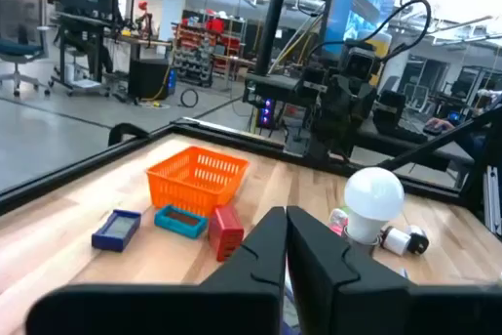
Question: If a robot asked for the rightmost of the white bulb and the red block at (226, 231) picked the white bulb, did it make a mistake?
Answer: No.

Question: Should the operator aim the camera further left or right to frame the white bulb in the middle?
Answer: Right.

